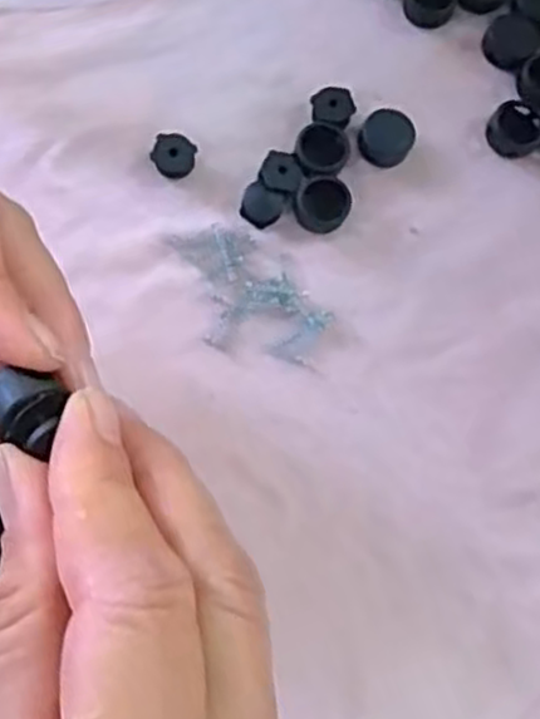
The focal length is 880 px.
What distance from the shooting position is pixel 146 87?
285 millimetres

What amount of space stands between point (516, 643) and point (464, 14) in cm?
19.5

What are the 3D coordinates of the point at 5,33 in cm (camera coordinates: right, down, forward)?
(-9.1, -11.2, 28.3)

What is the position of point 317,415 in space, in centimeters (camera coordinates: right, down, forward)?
(1.3, 1.5, 27.4)

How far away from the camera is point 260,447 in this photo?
0.272 meters

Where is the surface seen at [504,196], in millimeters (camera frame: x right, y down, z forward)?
(76, -54, 288)

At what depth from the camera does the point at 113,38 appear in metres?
0.285

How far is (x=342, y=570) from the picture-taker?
269 mm

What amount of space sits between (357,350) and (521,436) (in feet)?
0.176

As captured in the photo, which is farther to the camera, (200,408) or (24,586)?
(200,408)

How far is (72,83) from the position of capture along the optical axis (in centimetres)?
28.3

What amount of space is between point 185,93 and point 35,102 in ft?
0.166

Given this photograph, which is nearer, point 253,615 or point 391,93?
point 253,615

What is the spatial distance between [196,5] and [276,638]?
201mm

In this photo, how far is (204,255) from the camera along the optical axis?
0.277 meters

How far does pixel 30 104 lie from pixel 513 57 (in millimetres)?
163

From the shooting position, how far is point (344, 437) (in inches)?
10.79

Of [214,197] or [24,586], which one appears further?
[214,197]

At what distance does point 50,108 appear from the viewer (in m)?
0.281

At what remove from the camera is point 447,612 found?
27.0cm

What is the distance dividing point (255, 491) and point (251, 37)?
0.490ft
